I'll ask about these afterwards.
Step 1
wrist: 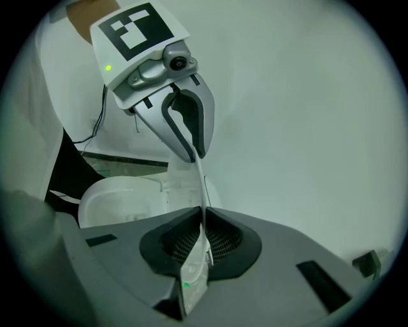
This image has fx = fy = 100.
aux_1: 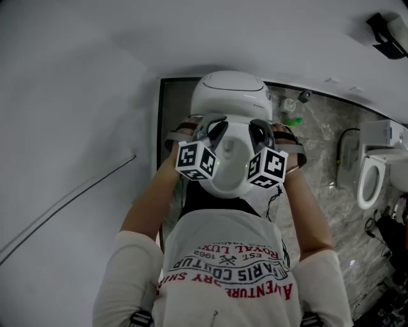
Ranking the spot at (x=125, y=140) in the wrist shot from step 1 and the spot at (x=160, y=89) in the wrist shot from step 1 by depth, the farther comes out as the spot at (x=125, y=140) in the wrist shot from step 1.
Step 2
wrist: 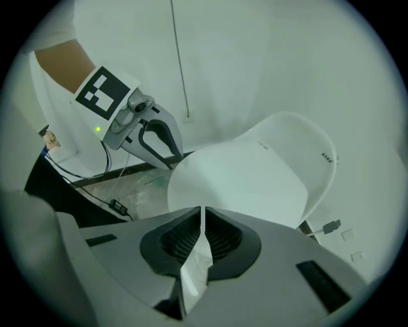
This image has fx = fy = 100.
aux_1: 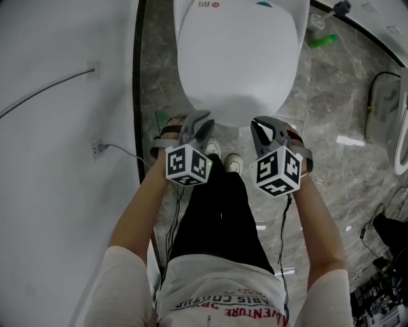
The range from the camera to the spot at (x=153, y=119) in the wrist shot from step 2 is 0.14 metres.
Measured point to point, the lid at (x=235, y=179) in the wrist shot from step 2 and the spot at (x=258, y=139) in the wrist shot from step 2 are 0.24 metres apart.
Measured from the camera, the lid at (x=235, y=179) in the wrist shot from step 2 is 0.28 metres away.
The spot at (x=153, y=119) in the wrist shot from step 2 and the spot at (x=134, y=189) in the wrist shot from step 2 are 0.67 metres apart.
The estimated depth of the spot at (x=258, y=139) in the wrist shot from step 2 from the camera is 0.39 metres.
